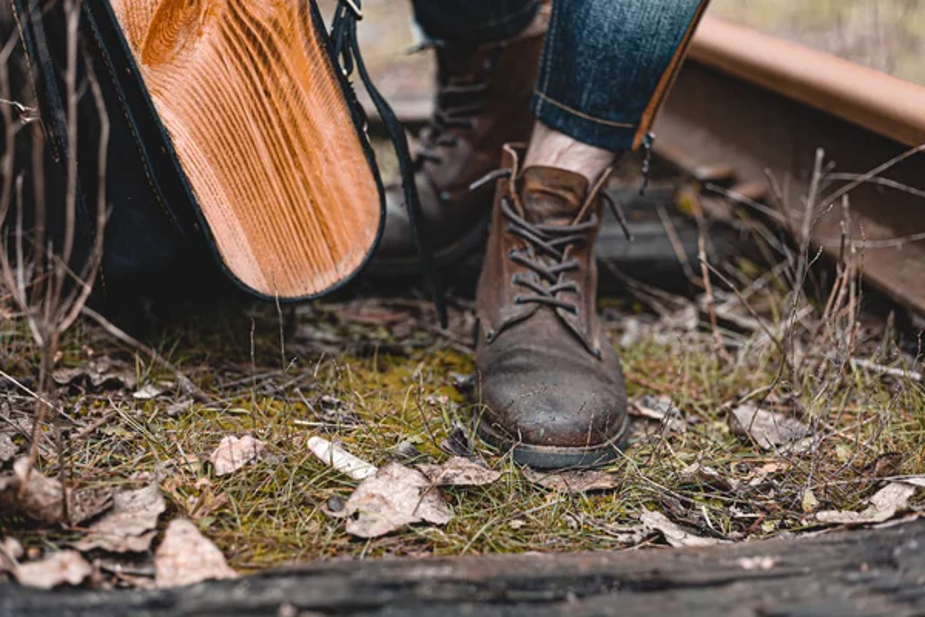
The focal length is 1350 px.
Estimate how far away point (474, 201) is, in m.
1.23
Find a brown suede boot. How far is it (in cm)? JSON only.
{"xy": [544, 326], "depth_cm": 103.3}
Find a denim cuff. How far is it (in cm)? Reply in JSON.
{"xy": [585, 125], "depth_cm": 101.8}
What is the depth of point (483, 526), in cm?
87.3
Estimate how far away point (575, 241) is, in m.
1.05
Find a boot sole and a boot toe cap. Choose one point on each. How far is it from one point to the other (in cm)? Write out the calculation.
Boot sole: at (557, 451), depth ≈ 95.9 cm
Boot toe cap: at (555, 401), depth ≈ 97.6 cm
Offset in the image plane ≈ 3.4 cm
Depth offset = 97.6 − 95.9 = 1.7 cm
Straight-line distance = √(offset in the image plane² + depth offset²) = √(3.4² + 1.7²) = 3.8 cm
